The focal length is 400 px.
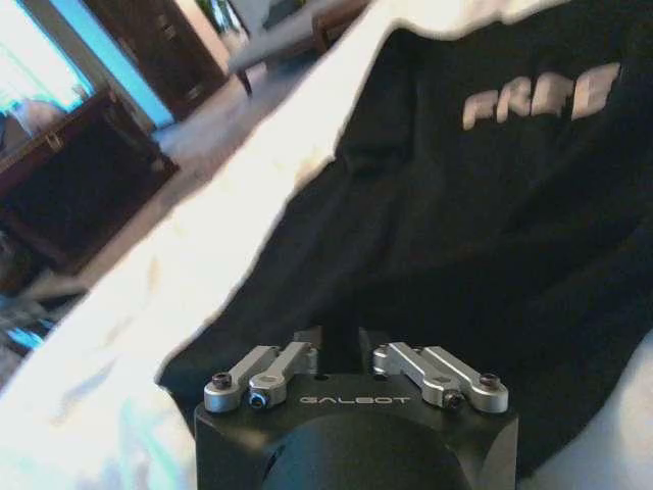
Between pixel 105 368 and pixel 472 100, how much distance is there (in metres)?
0.555

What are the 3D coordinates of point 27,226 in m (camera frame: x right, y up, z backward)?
(-1.963, 0.140, -2.631)

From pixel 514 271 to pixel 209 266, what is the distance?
0.398 metres

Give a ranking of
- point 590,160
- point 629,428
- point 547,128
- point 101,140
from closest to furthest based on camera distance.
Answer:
1. point 629,428
2. point 590,160
3. point 547,128
4. point 101,140

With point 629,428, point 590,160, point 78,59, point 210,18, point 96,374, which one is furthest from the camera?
point 210,18

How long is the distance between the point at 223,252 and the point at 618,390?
0.445 metres

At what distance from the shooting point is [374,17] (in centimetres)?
102.1

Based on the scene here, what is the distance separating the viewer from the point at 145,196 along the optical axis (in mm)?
3108

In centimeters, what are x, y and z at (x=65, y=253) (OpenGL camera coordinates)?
(-181.6, -4.6, -280.7)

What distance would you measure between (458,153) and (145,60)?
183.35 inches

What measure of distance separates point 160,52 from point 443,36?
446.1 centimetres

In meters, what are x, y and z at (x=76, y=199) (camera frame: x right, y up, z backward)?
(-1.755, 0.339, -2.827)

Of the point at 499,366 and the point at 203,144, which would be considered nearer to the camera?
the point at 499,366

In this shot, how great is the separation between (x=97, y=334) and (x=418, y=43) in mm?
605

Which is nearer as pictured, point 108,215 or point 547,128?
point 547,128

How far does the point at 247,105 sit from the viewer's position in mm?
3595

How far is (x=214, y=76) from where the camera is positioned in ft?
15.267

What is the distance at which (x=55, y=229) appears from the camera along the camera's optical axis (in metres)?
2.750

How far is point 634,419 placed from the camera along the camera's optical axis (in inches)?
8.00

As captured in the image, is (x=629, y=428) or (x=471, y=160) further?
(x=471, y=160)

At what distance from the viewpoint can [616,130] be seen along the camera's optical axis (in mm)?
307

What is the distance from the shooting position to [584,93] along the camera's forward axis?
38.7 cm

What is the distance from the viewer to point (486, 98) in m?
0.467
